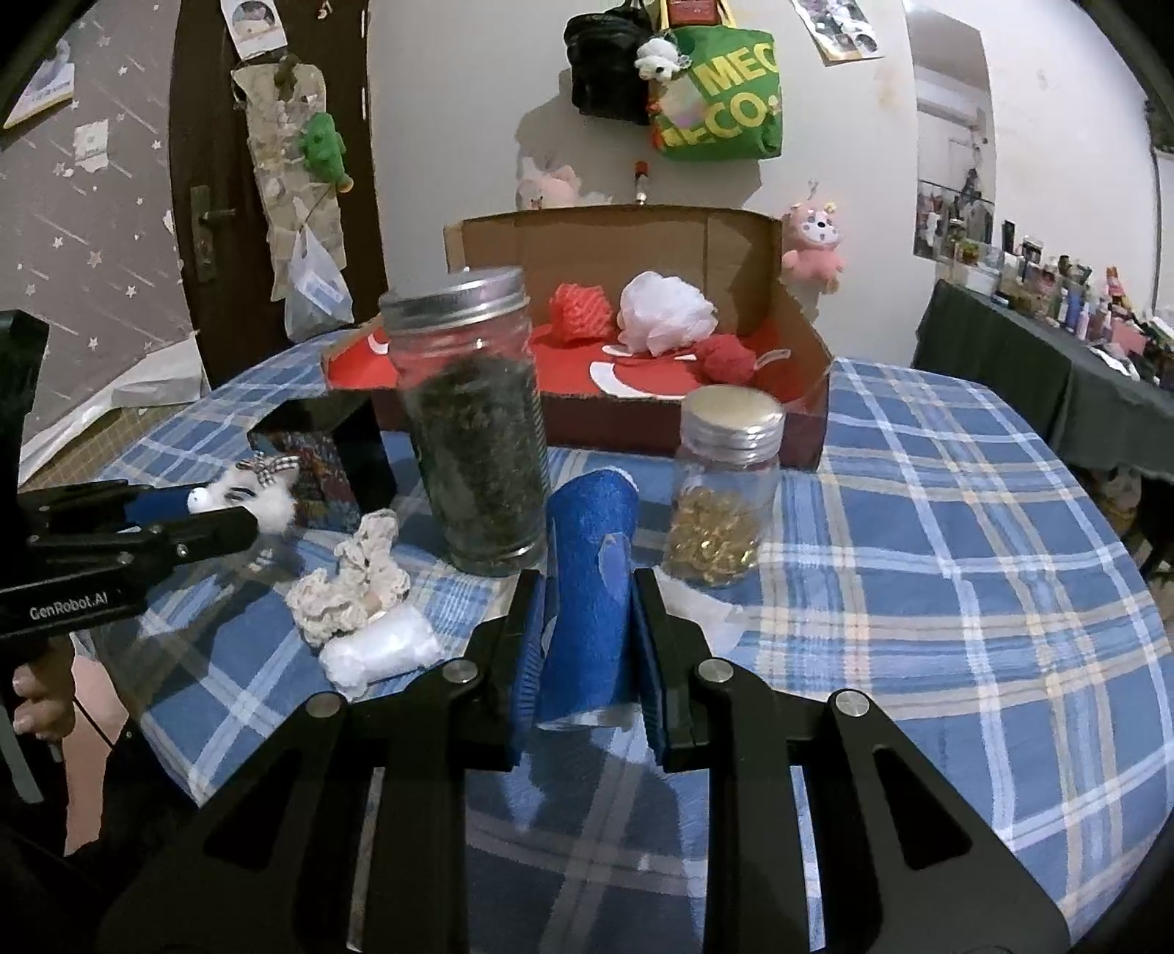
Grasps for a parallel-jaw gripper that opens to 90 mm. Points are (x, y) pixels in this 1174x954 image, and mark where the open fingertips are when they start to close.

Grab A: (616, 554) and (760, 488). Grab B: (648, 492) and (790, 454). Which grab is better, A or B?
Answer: B

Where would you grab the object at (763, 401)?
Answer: [[651, 462], [802, 485]]

